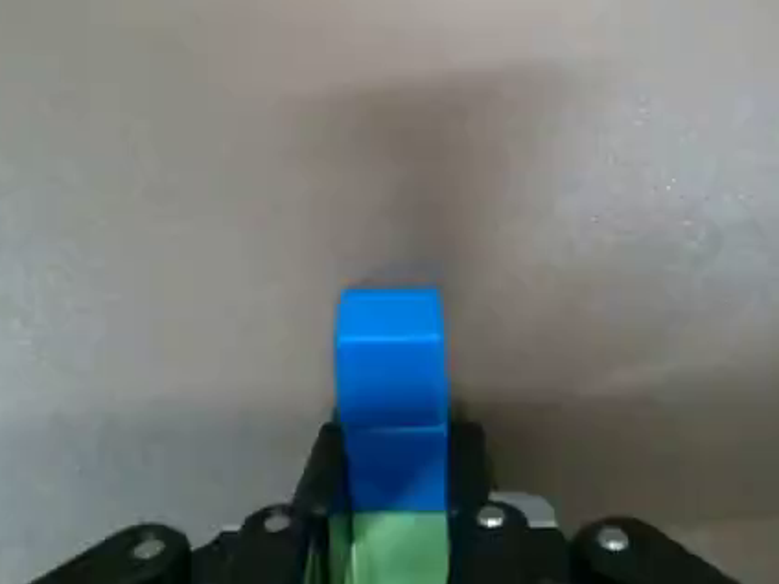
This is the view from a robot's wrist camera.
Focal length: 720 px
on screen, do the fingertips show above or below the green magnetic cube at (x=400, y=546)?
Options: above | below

above

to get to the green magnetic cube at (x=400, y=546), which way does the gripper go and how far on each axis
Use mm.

left by 0 mm, then down by 10 mm, then back by 18 mm

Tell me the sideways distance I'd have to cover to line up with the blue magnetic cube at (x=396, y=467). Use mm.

left by 1 mm

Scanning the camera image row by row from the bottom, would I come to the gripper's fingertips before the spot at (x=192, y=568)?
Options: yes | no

no

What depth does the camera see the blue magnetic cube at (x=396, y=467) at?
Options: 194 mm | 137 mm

137 mm

